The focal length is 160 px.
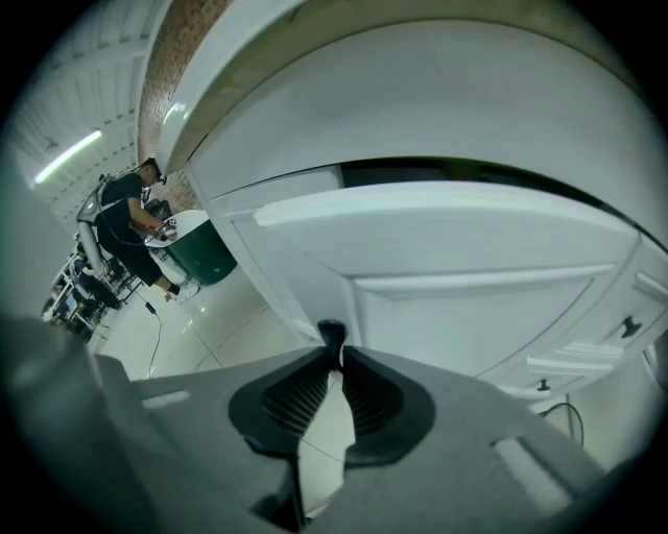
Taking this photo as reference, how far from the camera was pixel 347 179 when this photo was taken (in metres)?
0.133

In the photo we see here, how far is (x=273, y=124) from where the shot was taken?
0.106 meters

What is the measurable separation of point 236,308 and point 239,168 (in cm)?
101.5

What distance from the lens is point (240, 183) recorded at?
178 mm

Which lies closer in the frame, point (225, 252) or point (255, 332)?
point (255, 332)

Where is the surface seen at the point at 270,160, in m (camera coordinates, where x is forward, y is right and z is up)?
(0.135, -0.065, 0.107)

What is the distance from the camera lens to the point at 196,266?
3.451 ft

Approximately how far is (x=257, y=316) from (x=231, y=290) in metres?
0.397

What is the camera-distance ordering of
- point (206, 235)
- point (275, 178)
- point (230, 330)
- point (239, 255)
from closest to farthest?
point (275, 178) → point (239, 255) → point (230, 330) → point (206, 235)

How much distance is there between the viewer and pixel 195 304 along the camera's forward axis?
1.027 metres

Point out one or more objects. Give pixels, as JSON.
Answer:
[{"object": "white door panel", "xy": [480, 283]}, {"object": "small dark door handle", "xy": [331, 333]}]

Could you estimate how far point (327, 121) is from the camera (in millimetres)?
90

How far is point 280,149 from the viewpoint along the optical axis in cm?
12.2

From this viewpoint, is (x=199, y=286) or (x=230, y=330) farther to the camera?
(x=199, y=286)

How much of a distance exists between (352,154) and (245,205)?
18.0 centimetres

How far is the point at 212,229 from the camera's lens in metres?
1.064

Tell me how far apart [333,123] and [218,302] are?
129.7 centimetres

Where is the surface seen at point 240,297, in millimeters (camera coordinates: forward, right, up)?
(987, -655, -214)
